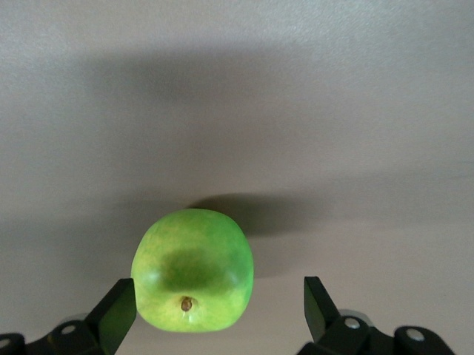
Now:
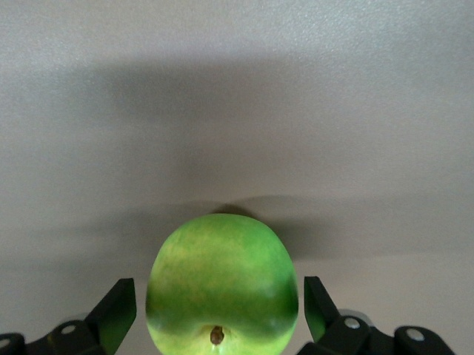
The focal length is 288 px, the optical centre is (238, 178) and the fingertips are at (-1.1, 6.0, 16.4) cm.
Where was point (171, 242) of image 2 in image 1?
[150, 232]
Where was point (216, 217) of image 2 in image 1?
[187, 212]
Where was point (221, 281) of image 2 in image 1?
[187, 261]
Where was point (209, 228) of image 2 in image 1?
[180, 221]
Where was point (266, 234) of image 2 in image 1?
[227, 224]
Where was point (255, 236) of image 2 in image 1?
[216, 227]
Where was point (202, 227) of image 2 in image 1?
[175, 220]
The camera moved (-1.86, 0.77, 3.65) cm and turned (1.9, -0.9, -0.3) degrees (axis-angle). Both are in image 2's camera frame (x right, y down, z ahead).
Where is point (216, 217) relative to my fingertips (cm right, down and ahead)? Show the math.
In image 1: (187, 212)
Lens distortion: small
With the camera's turn undone = (187, 212) rotated by (-1.9, 0.9, 0.3) degrees = (191, 221)
Parallax in x = 191 − 216 = -25 px
Pixels from centre = 191 − 238 = -47 px
Depth = (focal length × move right − pixels from centre × move ahead) / parallax = (288 × (-1.86) − (-47) × 3.65) / (-25) = (-535.68 − (-171.55)) / (-25) = -364.13 / (-25) = 14.6 cm
Right of the camera = (x − centre x) × depth / focal length = (216 − 238) × 14.6 / 288 = -1.1 cm
Down from the camera = (y − centre y) × depth / focal length = (217 − 178) × 14.6 / 288 = 2.0 cm
From the fingertips = (right, down, depth) − fingertips = (-1.1, 2.0, 14.6) − (-1.1, 6.0, 16.4) = (0.0, -4.0, -1.8) cm
Is that point where the fingertips would close? no
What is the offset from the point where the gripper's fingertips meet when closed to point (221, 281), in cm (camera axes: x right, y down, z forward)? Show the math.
In image 1: (187, 261)
Lens distortion: small
With the camera's turn undone = (187, 261) rotated by (-1.9, 0.9, 0.3) degrees = (191, 271)
Parallax in x = 191 − 221 = -30 px
Pixels from centre = 191 − 238 = -47 px
Depth = (focal length × move right − pixels from centre × move ahead) / parallax = (288 × (-1.86) − (-47) × 3.65) / (-30) = (-535.68 − (-171.55)) / (-30) = -364.13 / (-30) = 12.1 cm
Right of the camera = (x − centre x) × depth / focal length = (221 − 238) × 12.1 / 288 = -0.7 cm
Down from the camera = (y − centre y) × depth / focal length = (281 − 178) × 12.1 / 288 = 4.3 cm
From the fingertips = (right, down, depth) − fingertips = (-0.7, 4.3, 12.1) − (-1.1, 6.0, 16.4) = (0.4, -1.7, -4.3) cm
Is that point where the fingertips would close? no
